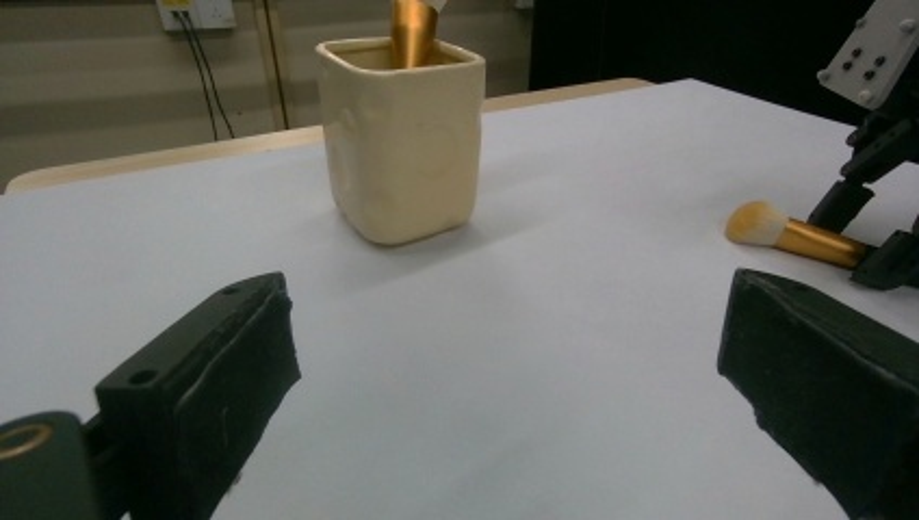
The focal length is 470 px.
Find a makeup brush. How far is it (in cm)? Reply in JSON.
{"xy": [761, 226], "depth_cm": 30.9}
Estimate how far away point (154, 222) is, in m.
0.312
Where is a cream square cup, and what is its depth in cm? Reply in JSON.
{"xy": [399, 113], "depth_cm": 24.5}
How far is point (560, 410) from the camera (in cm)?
20.4
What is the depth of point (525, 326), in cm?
24.7
